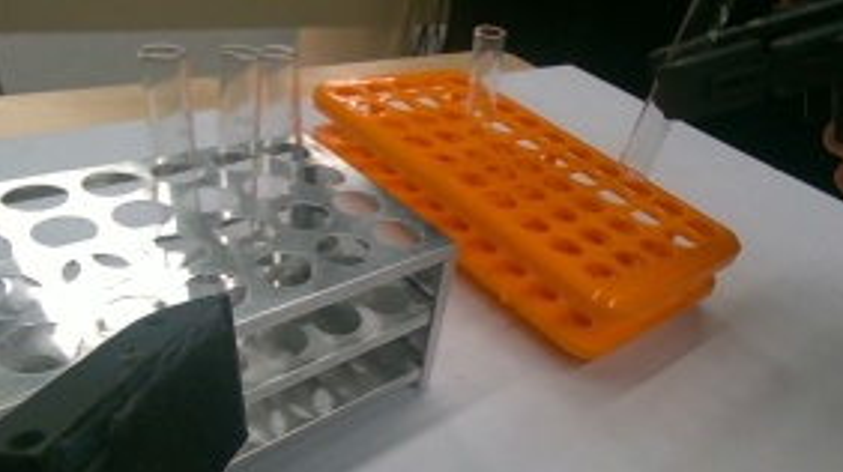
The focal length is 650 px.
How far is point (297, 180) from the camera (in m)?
0.25
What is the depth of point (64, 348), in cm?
16.3
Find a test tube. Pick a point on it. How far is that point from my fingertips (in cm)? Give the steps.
Where the fingertips would meet: at (541, 319), depth ≈ 11.2 cm
Test tube: at (165, 61), depth ≈ 21.5 cm
Ahead = object depth − fingertip depth = 21.5 − 11.2 = 10.3 cm
Right of the fingertips ≈ -11.6 cm
Down from the fingertips ≈ -8.4 cm
Total distance = √(ahead² + right² + down²) = √(10.3² + (-11.6)² + (-8.4)²) = 17.6 cm
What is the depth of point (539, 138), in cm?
39.8
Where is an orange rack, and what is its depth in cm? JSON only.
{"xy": [593, 252], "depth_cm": 30.5}
